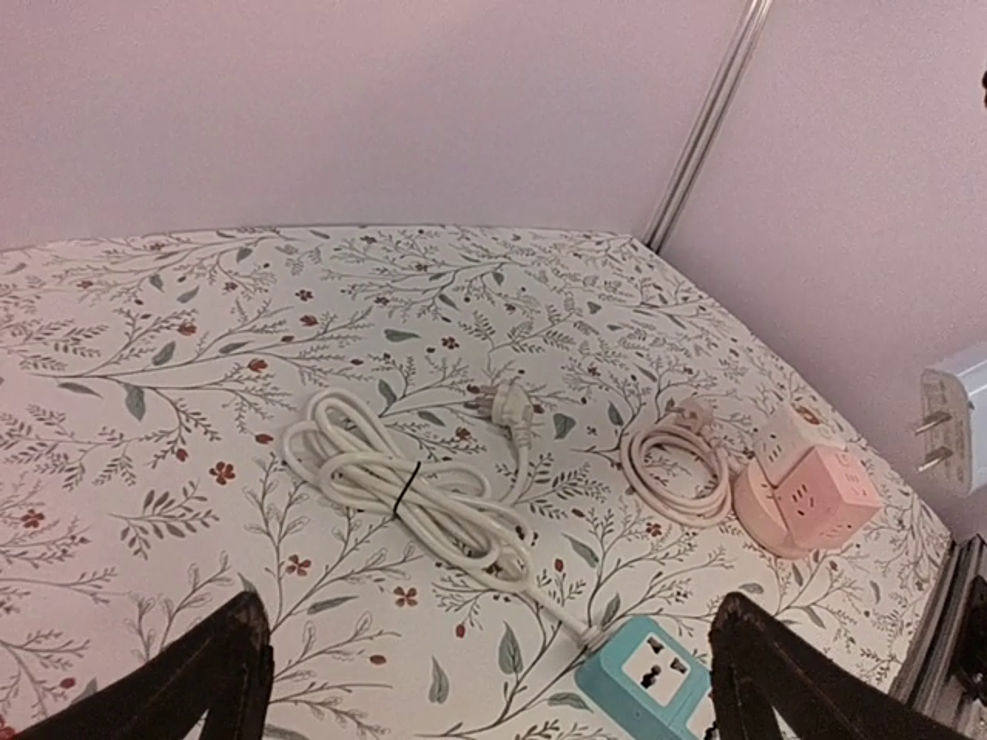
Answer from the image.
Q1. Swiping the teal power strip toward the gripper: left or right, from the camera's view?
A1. left

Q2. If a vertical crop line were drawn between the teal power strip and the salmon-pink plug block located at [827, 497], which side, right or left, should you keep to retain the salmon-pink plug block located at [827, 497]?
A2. right

